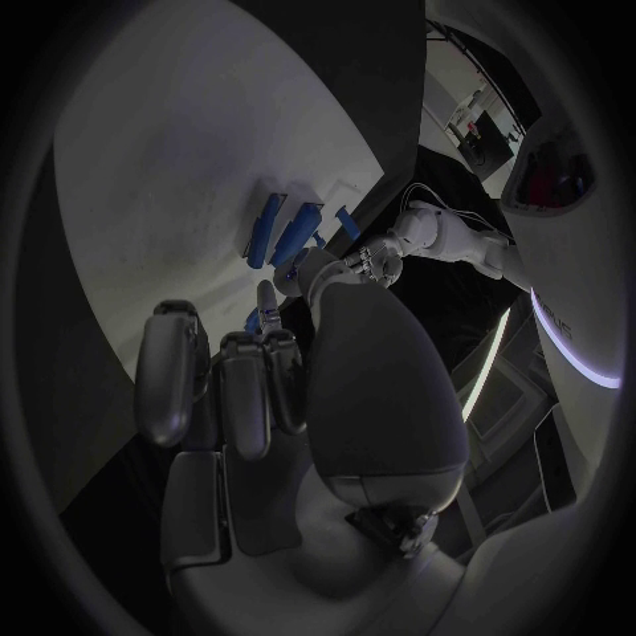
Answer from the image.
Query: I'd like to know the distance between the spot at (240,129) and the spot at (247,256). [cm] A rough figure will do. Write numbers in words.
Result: nine centimetres
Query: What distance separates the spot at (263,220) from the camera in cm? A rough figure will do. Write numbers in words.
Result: eleven centimetres
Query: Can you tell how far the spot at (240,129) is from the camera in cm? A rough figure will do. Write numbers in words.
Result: six centimetres
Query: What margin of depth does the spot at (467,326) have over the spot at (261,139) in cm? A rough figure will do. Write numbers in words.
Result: ninety-nine centimetres
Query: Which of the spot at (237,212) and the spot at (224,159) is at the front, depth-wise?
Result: the spot at (224,159)
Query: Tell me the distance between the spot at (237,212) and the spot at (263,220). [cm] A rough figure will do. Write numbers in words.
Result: two centimetres
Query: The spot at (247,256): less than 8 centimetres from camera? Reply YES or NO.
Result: NO
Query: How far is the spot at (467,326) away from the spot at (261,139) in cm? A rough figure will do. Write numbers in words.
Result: one hundred fifty-five centimetres
